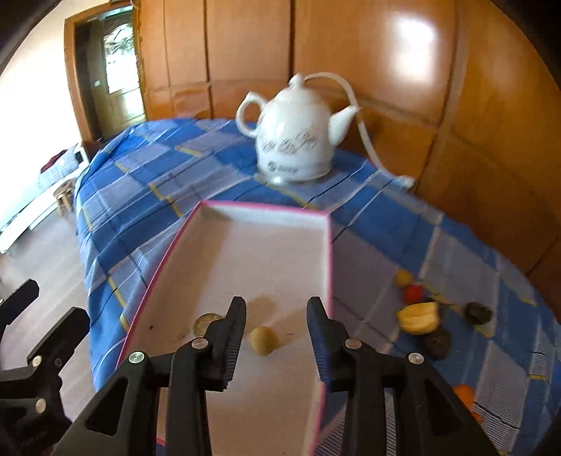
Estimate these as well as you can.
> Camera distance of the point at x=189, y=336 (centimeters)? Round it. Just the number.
20
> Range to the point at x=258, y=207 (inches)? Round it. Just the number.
12
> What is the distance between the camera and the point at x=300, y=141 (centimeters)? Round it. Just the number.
32
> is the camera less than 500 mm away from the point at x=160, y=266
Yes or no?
yes
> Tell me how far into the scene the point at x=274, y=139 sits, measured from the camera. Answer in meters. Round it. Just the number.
0.33
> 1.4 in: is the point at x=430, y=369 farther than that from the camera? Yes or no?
yes
